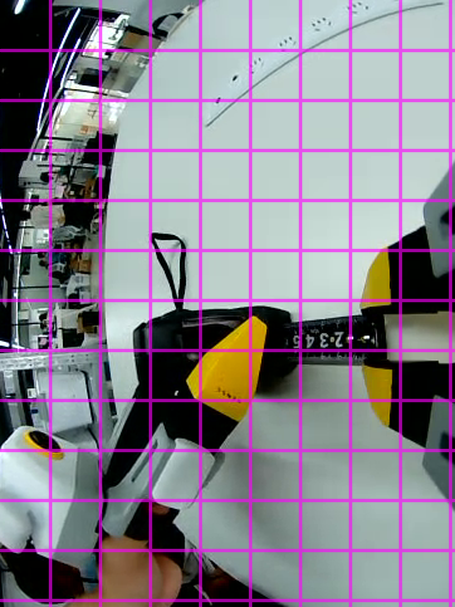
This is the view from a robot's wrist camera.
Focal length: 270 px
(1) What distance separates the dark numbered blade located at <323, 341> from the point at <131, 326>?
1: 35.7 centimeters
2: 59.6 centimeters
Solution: 1: 35.7 centimeters
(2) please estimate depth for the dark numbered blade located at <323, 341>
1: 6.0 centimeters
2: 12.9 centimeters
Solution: 2: 12.9 centimeters
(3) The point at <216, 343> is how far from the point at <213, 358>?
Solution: 2.2 centimeters.
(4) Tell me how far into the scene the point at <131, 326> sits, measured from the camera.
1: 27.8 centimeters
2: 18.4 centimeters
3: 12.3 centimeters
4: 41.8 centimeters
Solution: 4: 41.8 centimeters
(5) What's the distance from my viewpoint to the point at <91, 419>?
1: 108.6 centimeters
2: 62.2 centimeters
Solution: 1: 108.6 centimeters
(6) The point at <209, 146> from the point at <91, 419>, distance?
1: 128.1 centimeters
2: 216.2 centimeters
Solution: 1: 128.1 centimeters
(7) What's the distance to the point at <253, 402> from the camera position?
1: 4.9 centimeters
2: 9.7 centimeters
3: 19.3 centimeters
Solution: 3: 19.3 centimeters
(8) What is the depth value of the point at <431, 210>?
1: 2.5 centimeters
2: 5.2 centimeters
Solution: 2: 5.2 centimeters
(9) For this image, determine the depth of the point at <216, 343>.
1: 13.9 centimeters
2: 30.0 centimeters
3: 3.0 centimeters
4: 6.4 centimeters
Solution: 1: 13.9 centimeters
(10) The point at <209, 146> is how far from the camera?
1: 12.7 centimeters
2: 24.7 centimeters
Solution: 2: 24.7 centimeters
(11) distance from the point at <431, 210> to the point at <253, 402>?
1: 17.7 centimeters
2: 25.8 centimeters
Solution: 1: 17.7 centimeters
